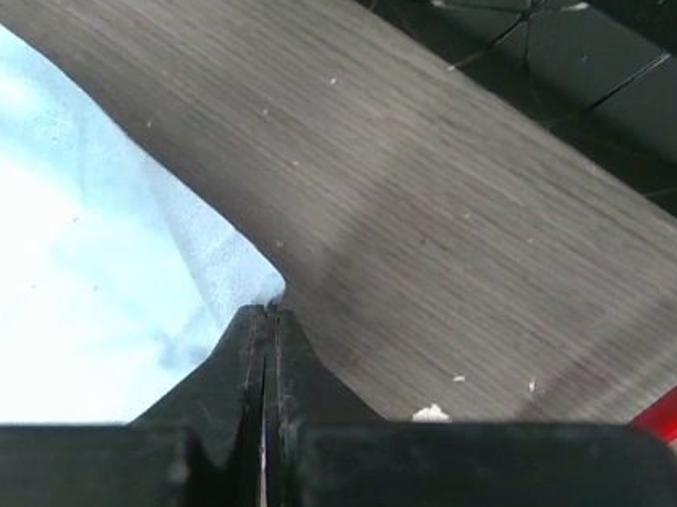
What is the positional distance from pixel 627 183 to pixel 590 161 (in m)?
0.011

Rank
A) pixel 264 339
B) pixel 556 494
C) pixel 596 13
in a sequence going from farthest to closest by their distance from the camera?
pixel 596 13 → pixel 264 339 → pixel 556 494

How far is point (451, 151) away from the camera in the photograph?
6.98 inches

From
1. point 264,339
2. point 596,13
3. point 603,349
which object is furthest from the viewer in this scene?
point 603,349

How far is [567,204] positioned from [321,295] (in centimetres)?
7.0

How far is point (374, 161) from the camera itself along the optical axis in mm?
179

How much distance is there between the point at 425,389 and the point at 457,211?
49 millimetres

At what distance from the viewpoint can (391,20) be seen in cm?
17.6

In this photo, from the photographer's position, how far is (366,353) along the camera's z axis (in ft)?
0.577

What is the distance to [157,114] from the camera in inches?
7.31

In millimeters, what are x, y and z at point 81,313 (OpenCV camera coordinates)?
(-76, 18, 182)

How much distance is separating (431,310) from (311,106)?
6.6cm

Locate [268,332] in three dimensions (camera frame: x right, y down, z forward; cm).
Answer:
(-1.4, 1.6, 12.4)

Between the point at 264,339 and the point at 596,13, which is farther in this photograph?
the point at 596,13

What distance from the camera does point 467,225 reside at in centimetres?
17.6

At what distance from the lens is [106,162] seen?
169 mm

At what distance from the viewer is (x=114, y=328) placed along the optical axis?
0.590ft

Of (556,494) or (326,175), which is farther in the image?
(326,175)

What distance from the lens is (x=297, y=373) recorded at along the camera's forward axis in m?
0.101

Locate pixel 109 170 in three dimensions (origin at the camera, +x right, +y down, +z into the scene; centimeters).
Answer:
(-6.3, -2.3, 16.9)

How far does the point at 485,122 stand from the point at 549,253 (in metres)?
0.039

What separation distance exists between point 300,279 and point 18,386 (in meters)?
0.092
